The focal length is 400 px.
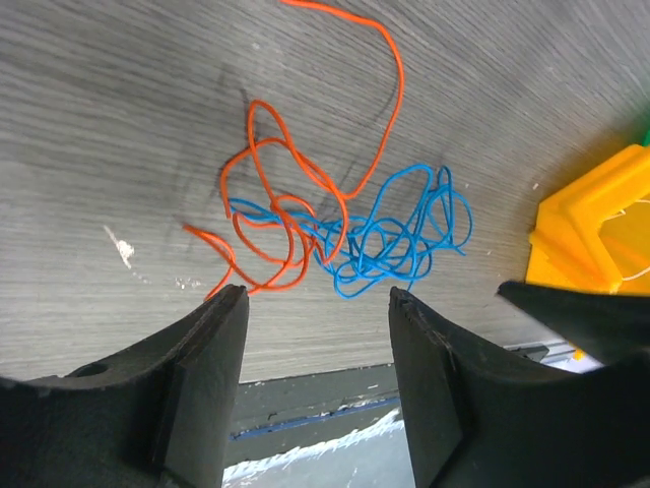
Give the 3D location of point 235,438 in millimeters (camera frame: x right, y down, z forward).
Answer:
(-68, 144, 297)

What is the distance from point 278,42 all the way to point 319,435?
1.110 ft

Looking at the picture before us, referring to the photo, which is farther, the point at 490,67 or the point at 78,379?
the point at 490,67

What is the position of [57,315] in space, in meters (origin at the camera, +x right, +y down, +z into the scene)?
(-0.112, 0.029, 0.165)

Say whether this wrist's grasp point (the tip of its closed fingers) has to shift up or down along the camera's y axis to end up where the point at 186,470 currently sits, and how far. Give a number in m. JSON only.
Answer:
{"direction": "down", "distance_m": 0.029}

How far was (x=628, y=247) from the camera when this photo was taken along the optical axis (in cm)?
38.7

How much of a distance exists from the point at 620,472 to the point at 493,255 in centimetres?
31.1

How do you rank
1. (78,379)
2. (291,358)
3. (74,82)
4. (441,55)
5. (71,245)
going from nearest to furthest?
(78,379) → (74,82) → (71,245) → (441,55) → (291,358)

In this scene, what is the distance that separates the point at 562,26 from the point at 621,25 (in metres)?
0.06

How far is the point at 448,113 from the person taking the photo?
0.20 m

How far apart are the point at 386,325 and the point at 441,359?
0.763 feet

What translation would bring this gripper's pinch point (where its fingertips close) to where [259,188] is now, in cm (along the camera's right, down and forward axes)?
(-2.6, -4.4, 2.7)

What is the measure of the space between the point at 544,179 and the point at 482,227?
0.06 meters

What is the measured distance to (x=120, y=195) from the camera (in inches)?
5.81

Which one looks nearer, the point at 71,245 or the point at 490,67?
the point at 71,245

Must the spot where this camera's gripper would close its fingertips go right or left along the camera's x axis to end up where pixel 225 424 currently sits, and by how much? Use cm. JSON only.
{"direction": "left", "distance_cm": 2.6}

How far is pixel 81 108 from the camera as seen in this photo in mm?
124

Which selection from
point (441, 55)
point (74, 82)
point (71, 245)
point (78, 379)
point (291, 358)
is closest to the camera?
point (78, 379)

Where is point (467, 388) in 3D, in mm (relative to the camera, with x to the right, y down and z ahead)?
(25, 25, 70)

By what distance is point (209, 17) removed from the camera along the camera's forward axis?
127mm

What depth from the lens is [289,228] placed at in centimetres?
18.6

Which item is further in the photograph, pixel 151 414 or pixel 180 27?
pixel 180 27

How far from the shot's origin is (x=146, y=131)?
138 millimetres

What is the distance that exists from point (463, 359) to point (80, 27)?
13.4cm

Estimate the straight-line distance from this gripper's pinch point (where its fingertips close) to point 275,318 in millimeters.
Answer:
96

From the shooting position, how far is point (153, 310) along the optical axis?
18.9 centimetres

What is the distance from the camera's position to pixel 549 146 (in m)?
0.27
